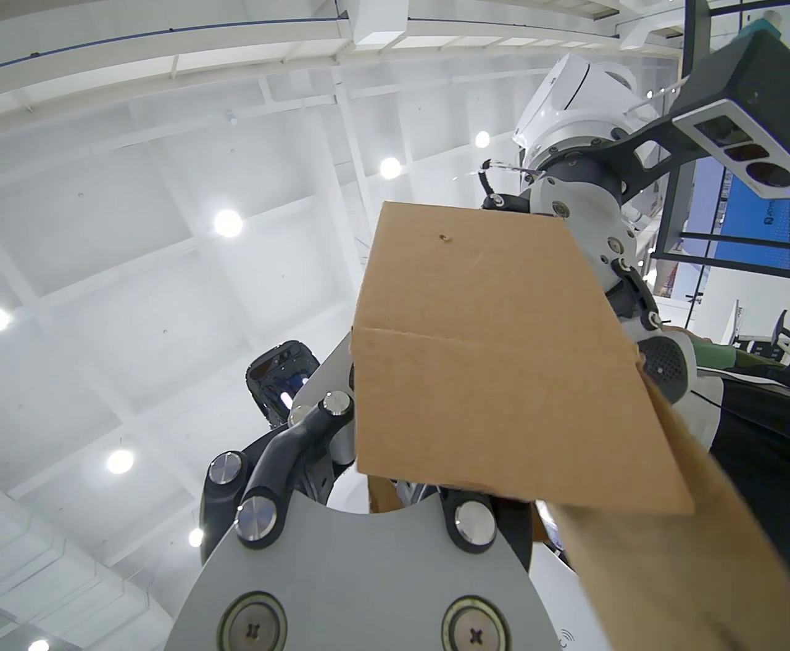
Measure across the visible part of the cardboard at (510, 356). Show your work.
Actual size ≈ 7.3 cm
Edges: (352, 341), (636, 368)
Apparent size = √((636 - 352)² + (368 - 341)²) = 285 px
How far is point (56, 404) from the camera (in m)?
3.397
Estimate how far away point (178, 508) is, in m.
4.339
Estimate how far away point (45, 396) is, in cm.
332.4
